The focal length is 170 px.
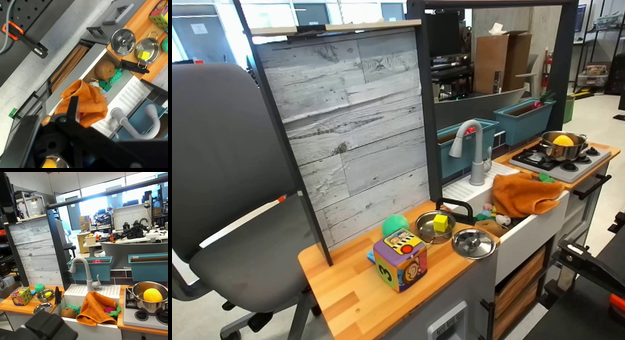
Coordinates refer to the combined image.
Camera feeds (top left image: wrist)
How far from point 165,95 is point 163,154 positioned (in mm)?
531

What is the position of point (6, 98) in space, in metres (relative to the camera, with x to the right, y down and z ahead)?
(-0.505, 0.095, 1.182)

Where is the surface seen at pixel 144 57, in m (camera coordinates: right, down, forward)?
(0.216, -0.094, 0.594)

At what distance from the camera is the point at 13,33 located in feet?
1.27

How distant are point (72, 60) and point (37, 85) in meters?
0.41

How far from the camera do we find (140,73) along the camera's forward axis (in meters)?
0.65

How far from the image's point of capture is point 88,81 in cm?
69.9

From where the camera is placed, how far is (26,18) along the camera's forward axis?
392 millimetres

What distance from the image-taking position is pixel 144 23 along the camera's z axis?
1.912 feet

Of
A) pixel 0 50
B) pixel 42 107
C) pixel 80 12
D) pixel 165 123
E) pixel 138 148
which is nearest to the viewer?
pixel 138 148

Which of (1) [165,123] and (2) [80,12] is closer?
(1) [165,123]

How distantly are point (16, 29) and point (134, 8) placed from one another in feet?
1.43

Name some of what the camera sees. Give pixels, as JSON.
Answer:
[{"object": "ball", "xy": [49, 163]}]

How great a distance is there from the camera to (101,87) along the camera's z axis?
69.8cm

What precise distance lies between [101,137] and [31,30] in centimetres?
37.3

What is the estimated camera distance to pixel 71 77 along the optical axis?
710 mm

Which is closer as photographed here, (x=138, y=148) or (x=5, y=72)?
(x=138, y=148)

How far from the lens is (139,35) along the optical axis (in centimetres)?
59.3
